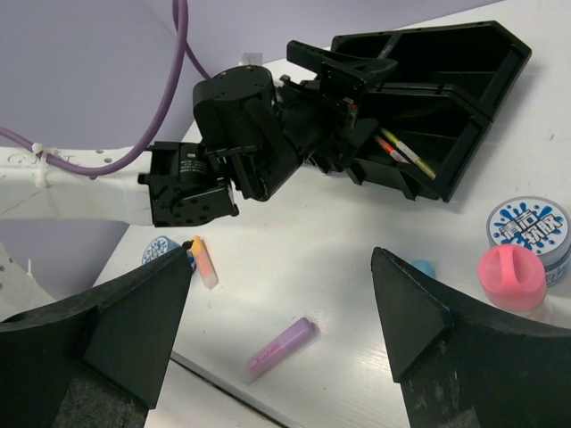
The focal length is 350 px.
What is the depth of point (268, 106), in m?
0.282
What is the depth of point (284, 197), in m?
0.598
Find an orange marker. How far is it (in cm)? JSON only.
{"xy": [202, 262], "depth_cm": 60.5}
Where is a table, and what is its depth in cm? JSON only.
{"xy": [357, 294], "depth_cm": 43.4}
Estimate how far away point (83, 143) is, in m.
0.793
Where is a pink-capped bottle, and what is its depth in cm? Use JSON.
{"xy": [510, 274], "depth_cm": 23.5}
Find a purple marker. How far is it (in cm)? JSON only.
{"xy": [283, 345], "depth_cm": 43.4}
